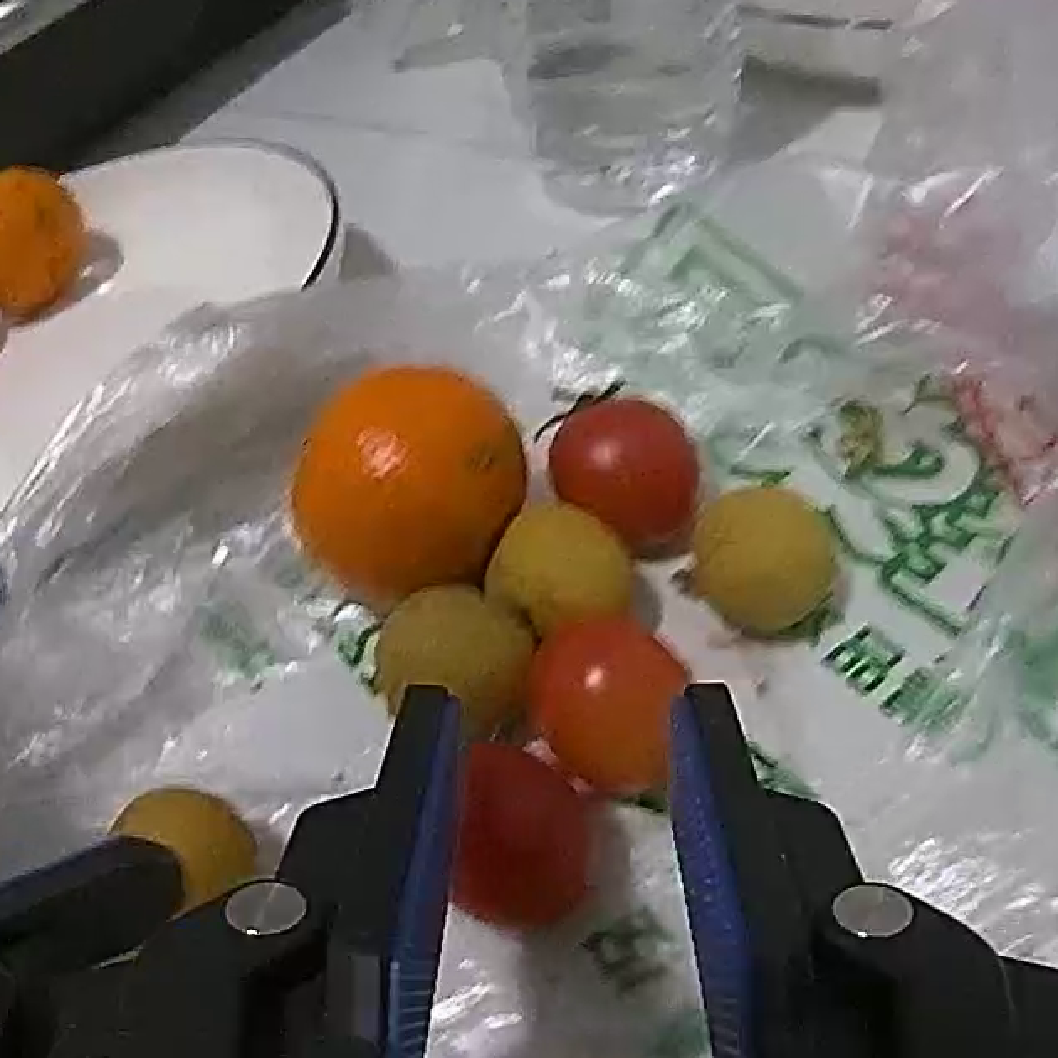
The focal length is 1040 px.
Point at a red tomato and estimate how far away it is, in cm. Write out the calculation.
Position in the image: (618, 454)
Edge pixels: (564, 420), (692, 510)
Apparent span = √((692 - 564)² + (510 - 420)²) = 156 px
Physical span ≈ 2.8 cm
Distance = focal length · physical span / apparent span = 1040 · 2.8 / 156 = 18.7 cm
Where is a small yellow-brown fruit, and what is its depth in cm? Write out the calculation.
Position in the image: (758, 551)
Edge pixels: (704, 511), (822, 605)
Apparent span = √((822 - 704)² + (605 - 511)²) = 151 px
Physical span ≈ 2.6 cm
Distance = focal length · physical span / apparent span = 1040 · 2.6 / 151 = 17.9 cm
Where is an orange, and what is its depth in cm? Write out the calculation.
Position in the image: (412, 469)
Edge pixels: (346, 589), (466, 375)
Apparent span = √((466 - 346)² + (589 - 375)²) = 245 px
Physical span ≈ 4.2 cm
Distance = focal length · physical span / apparent span = 1040 · 4.2 / 245 = 17.8 cm
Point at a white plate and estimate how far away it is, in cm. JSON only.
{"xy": [188, 225], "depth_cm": 29.8}
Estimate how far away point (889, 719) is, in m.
0.158
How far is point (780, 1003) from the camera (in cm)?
7.1
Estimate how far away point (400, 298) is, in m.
0.212
